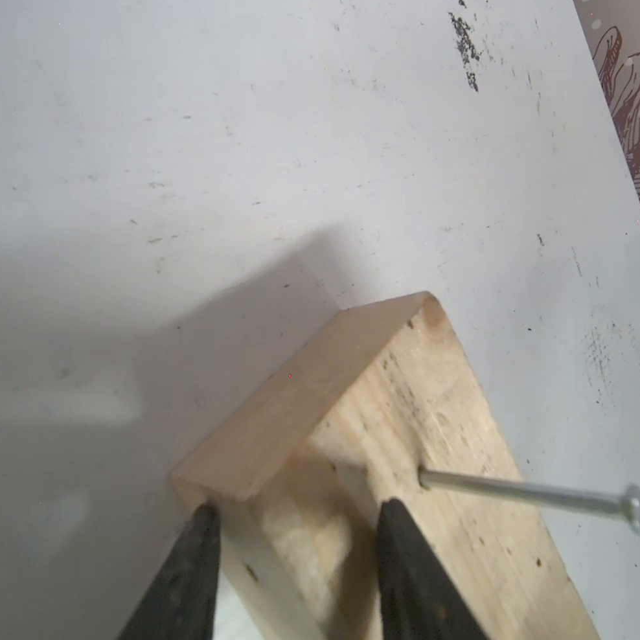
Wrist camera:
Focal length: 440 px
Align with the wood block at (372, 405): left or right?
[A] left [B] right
B
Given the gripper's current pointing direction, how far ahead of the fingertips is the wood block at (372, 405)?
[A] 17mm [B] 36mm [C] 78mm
A
